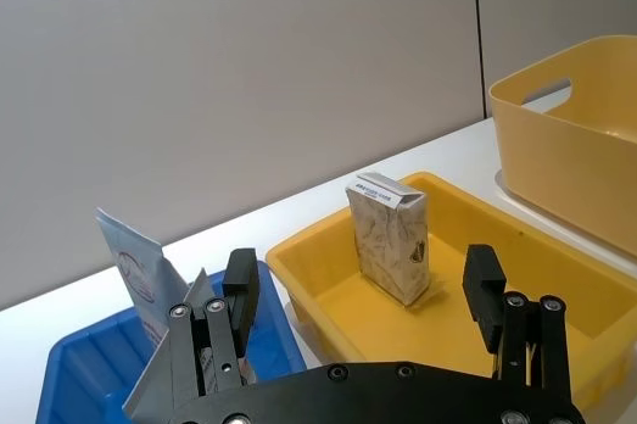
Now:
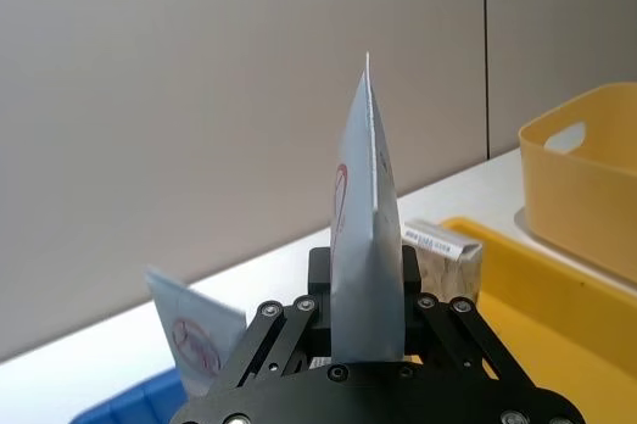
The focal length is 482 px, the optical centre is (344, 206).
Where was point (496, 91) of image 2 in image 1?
[490, 49]
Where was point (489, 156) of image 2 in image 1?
[485, 115]
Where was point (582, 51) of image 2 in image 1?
[588, 5]
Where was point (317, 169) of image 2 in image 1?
[302, 129]
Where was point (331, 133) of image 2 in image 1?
[315, 93]
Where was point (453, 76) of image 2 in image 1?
[442, 34]
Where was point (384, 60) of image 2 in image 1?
[365, 20]
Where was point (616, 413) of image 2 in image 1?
hidden
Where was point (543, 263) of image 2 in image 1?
[490, 215]
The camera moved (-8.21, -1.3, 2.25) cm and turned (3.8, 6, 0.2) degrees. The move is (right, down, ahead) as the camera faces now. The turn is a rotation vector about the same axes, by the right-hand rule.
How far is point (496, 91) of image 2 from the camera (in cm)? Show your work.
Same point in image 1: (490, 49)
Lens distortion: small
Corrected for the turn = (490, 49) rotated by (-3.8, -6, -0.2) degrees = (434, 87)
Shift in x = 434 - 496 = -62 px
Pixels from centre = 434 - 344 = 90 px
Depth = (focal length × move right - pixels from centre × move ahead) / shift = (482 × (-8.21) - 90 × 2.25) / (-62) = (-3957.22 - 202.5) / (-62) = -4159.72 / (-62) = 67.1 cm
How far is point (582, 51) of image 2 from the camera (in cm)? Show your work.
Same point in image 1: (588, 5)
Lens distortion: small
Corrected for the turn = (588, 5) rotated by (-3.8, -6, -0.2) degrees = (522, 49)
Shift in x = 522 - 582 = -60 px
Pixels from centre = 522 - 344 = 178 px
Depth = (focal length × move right - pixels from centre × move ahead) / shift = (482 × (-8.21) - 178 × 2.25) / (-60) = (-3957.22 - 400.5) / (-60) = -4357.72 / (-60) = 72.6 cm
